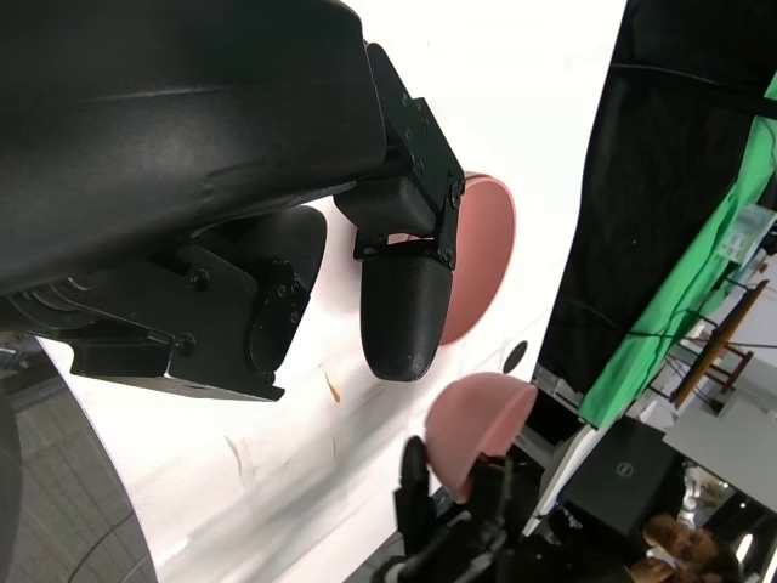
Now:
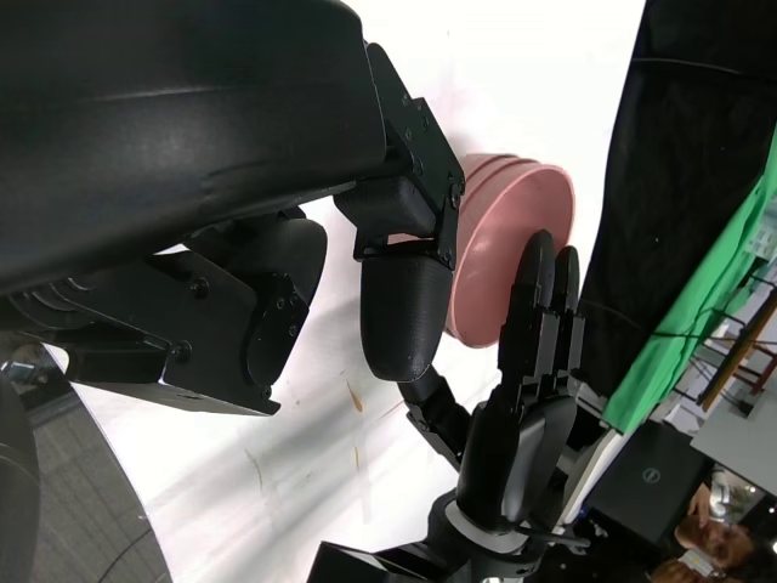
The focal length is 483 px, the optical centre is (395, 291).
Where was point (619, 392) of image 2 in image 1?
[595, 389]
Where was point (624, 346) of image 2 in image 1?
[601, 344]
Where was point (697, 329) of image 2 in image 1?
[671, 329]
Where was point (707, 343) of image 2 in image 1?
[682, 342]
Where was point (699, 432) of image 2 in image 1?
[672, 429]
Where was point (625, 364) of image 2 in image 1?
[602, 362]
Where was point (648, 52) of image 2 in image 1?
[631, 59]
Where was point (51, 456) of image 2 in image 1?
[32, 441]
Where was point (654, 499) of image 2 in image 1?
[627, 493]
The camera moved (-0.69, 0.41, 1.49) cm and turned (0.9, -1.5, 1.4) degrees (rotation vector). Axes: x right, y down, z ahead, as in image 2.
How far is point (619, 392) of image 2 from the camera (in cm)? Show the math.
Same point in image 1: (595, 389)
Lens distortion: small
Corrected for the turn = (595, 389) rotated by (-0.9, 1.5, -1.4) degrees = (613, 393)
Shift in x = 613 - 619 = -6 px, too small to triangulate
Depth by eye ≈ 108.3 cm
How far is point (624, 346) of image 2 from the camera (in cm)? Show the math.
Same point in image 1: (601, 344)
Lens distortion: small
Corrected for the turn = (601, 344) rotated by (-0.9, 1.5, -1.4) degrees = (618, 347)
Shift in x = 618 - 624 = -6 px, too small to triangulate
Depth by eye ≈ 102.8 cm
